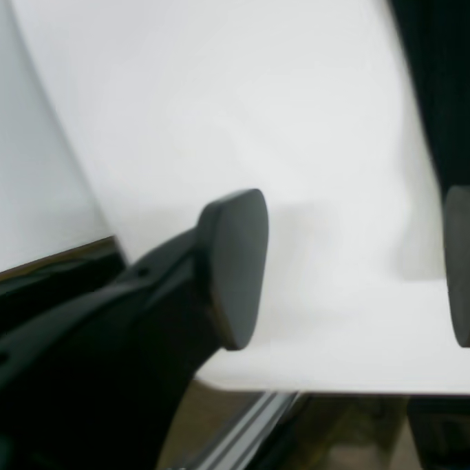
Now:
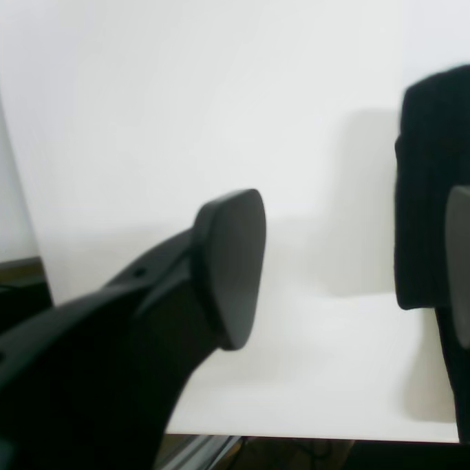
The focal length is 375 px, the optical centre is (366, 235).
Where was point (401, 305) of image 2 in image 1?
out of view
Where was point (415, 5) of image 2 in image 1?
out of view
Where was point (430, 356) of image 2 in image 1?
out of view
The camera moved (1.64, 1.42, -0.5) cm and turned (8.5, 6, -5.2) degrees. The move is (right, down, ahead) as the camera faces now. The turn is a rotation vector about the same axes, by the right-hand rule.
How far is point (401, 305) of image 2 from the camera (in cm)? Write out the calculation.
In image 1: out of view, so can't triangulate
Depth ≈ 18.9 cm
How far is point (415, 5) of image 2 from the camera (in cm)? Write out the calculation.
In image 1: out of view, so can't triangulate
Depth ≈ 16.9 cm
